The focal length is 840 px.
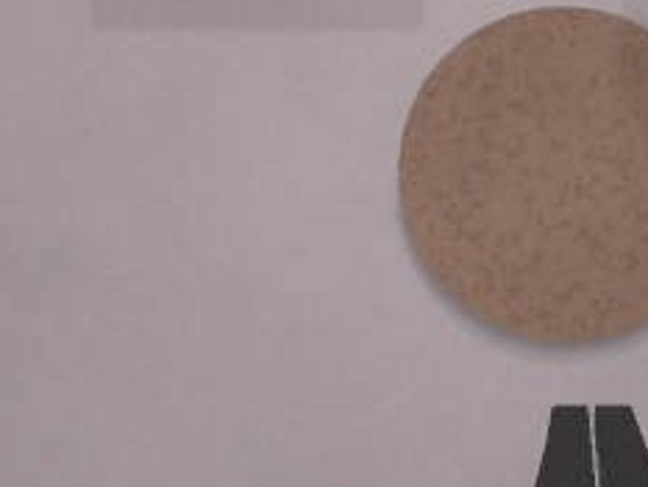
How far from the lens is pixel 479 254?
0.695 ft

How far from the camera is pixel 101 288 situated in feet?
0.755

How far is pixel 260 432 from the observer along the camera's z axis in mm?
221

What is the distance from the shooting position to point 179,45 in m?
0.232

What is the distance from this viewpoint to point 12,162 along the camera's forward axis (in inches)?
9.30

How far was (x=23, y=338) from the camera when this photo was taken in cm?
23.2

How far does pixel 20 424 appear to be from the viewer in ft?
0.756

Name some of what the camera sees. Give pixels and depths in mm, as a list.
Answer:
- coaster (565,173): 210 mm

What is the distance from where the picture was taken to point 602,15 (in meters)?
0.211
